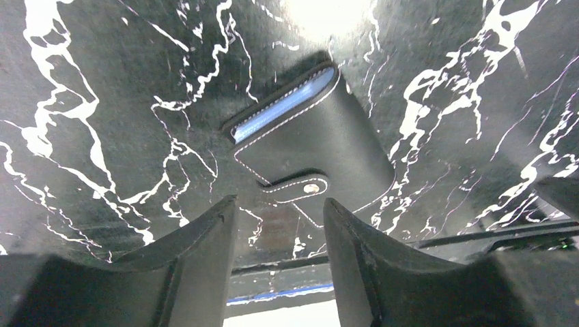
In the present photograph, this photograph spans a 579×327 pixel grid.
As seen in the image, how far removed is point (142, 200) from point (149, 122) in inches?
2.79

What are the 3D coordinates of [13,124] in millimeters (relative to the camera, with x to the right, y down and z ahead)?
(-136, -21, 147)

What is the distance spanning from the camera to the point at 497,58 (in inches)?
6.65

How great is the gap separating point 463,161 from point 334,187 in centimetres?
12.2

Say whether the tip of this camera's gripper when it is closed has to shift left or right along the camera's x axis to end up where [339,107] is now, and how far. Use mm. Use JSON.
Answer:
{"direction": "right", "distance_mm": 31}

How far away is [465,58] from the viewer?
16.6 cm

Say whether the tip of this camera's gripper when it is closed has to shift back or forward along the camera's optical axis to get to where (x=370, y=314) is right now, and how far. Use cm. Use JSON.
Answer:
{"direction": "back", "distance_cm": 8.1}

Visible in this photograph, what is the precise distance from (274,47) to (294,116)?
0.113 ft

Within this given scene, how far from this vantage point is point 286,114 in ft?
0.490

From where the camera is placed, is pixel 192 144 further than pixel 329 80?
Yes

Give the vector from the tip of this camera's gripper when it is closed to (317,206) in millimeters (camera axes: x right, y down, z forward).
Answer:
(26, 11, 58)

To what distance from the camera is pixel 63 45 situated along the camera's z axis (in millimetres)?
125

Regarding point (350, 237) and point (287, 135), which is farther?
point (287, 135)

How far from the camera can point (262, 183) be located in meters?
0.188

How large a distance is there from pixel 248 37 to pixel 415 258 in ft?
0.379

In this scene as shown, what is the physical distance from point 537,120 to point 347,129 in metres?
0.162

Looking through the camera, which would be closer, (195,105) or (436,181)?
(195,105)

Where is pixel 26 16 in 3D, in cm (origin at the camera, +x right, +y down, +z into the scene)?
(-10.1, -5.9, 11.5)

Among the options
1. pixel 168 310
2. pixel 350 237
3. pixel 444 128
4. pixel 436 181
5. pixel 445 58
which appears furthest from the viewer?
pixel 436 181

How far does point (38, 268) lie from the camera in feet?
0.107

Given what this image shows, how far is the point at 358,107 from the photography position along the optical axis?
16.9cm

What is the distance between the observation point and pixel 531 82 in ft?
0.615

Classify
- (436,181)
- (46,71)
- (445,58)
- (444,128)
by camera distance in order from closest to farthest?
(46,71)
(445,58)
(444,128)
(436,181)

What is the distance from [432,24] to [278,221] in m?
0.180

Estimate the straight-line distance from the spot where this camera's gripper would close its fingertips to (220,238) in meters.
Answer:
0.049

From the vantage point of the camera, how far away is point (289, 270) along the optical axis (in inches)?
13.43

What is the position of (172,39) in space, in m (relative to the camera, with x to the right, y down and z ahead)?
(-0.050, -0.057, 0.131)
